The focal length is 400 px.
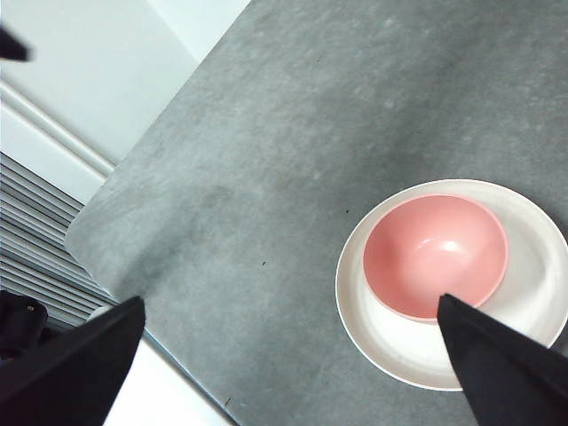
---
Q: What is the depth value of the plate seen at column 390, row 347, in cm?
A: 36.8cm
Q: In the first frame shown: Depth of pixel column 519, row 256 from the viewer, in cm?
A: 36.0cm
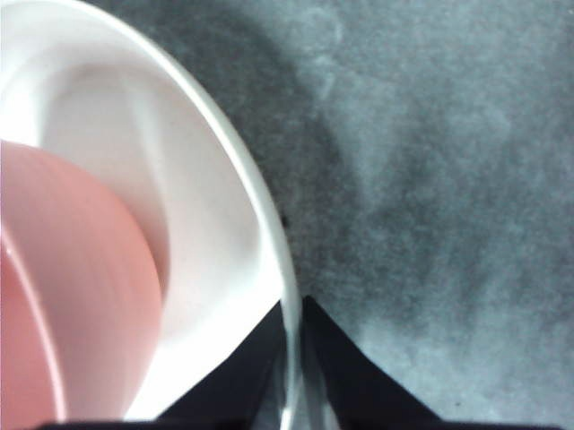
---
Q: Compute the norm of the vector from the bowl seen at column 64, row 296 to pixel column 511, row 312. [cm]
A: 10.9cm
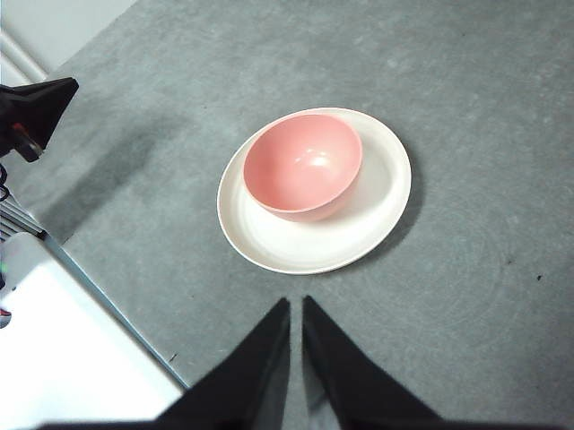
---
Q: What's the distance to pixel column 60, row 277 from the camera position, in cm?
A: 46.9cm
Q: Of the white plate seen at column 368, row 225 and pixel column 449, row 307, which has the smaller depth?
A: pixel column 449, row 307
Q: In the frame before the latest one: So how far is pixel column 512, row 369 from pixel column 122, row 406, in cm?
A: 10.7cm
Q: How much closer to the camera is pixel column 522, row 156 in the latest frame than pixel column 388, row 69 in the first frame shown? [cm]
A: 18.9cm
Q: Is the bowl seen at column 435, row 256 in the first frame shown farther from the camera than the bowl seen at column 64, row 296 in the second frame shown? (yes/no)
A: yes
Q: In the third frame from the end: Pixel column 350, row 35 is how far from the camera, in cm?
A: 67.2cm
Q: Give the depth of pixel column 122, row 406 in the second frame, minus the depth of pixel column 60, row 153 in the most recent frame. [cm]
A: -47.0cm
